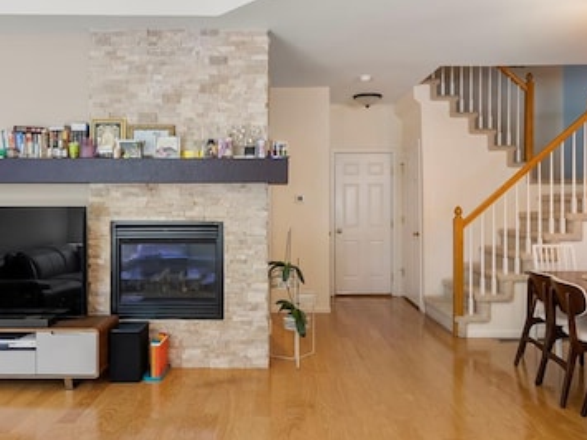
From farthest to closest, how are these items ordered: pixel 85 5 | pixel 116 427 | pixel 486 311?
1. pixel 486 311
2. pixel 85 5
3. pixel 116 427

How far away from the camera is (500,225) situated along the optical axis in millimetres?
5853

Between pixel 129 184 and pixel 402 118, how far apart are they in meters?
4.39

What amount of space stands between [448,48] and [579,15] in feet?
3.41

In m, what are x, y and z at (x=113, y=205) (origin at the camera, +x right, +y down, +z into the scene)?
(-1.44, -0.11, 4.02)

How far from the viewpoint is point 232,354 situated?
409cm

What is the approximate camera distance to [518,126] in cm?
644

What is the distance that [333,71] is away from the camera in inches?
210

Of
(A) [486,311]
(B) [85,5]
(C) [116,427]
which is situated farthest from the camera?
(A) [486,311]

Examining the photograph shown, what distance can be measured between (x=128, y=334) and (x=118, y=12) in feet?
7.74

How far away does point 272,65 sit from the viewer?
16.6 ft

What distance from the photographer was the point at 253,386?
3706 millimetres

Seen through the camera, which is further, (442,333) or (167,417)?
(442,333)

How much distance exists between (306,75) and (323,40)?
114cm

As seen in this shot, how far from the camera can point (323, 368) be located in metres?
4.13

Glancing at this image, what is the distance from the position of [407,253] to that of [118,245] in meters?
4.20

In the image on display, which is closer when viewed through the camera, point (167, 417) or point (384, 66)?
point (167, 417)

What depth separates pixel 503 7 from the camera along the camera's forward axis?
143 inches

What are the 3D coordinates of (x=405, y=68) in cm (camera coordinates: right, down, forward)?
(114, -155, 522)

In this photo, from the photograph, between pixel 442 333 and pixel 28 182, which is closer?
pixel 28 182

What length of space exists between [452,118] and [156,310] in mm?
4155

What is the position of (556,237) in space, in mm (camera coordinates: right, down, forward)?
(2570, 167, 5084)

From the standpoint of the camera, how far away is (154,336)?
396 centimetres
